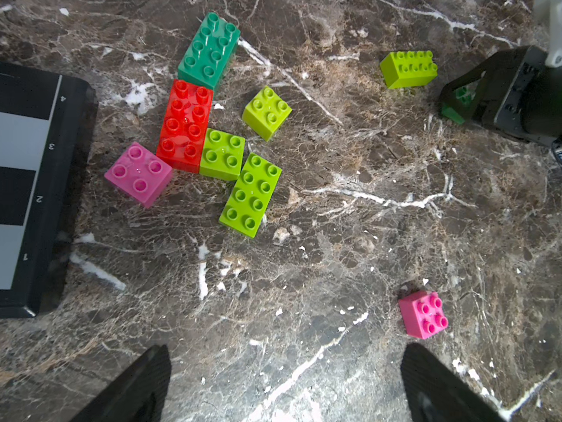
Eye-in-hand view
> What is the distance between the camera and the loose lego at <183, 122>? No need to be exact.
20 cm
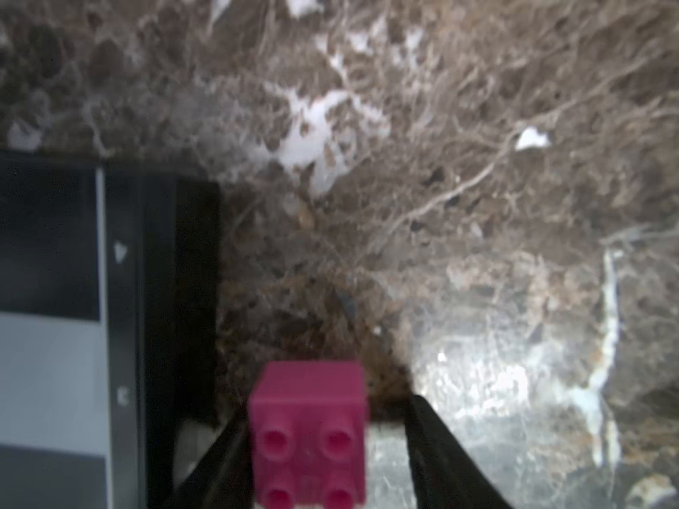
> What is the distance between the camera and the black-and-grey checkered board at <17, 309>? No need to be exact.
6 cm
